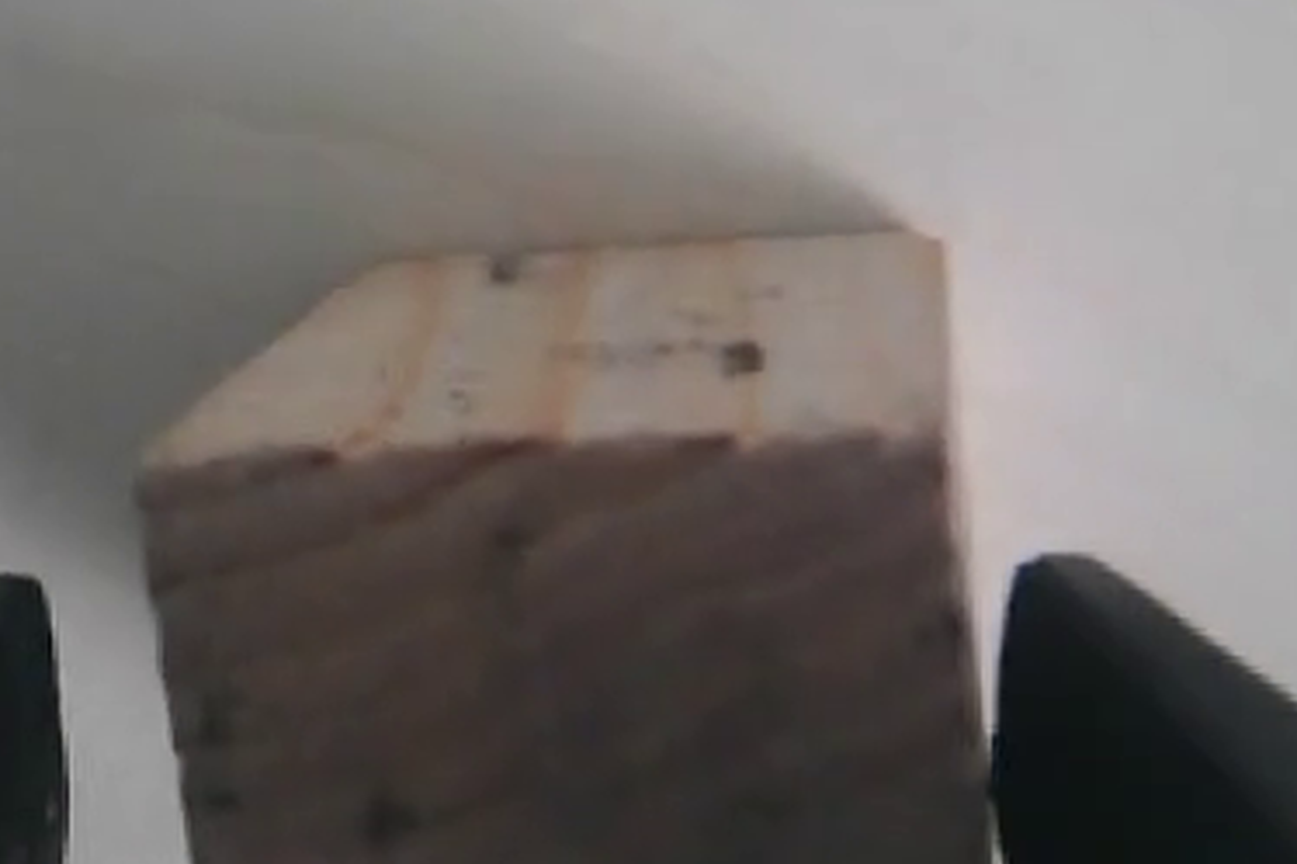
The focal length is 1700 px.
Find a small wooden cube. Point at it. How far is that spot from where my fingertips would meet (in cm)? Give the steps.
Where the fingertips would meet: at (528, 696), depth ≈ 12.0 cm
Small wooden cube: at (556, 560), depth ≈ 9.9 cm
Ahead = object depth - fingertip depth = 9.9 - 12.0 = -2.1 cm
Right of the fingertips ≈ 0.1 cm
Down from the fingertips ≈ -1.4 cm
Straight-line distance = √(ahead² + right² + down²) = √((-2.1)² + 0.1² + (-1.4)²) = 2.5 cm
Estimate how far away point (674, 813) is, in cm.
10.1
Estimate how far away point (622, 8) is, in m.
0.144
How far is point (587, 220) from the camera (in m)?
0.149
